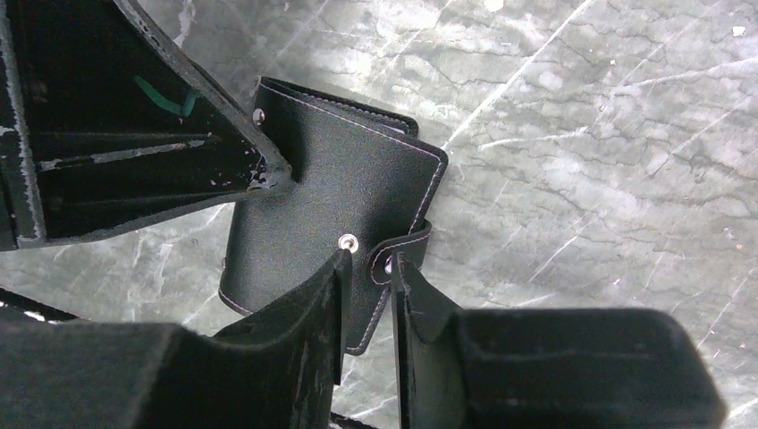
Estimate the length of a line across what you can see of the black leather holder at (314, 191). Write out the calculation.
True span ~ 7.8 cm
Edge pixels: (252, 200), (425, 246)
Apparent span = sqrt((425 - 252)**2 + (246 - 200)**2) = 179 px
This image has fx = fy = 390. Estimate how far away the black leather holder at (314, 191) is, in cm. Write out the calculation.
Depth = focal length * true span / apparent span = 390 * 7.8 / 179 = 17.0 cm
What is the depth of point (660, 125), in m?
0.166
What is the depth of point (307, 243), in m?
0.170
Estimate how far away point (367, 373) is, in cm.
21.4
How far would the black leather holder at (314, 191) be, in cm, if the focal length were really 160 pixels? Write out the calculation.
Depth = focal length * true span / apparent span = 160 * 7.8 / 179 = 7.0 cm
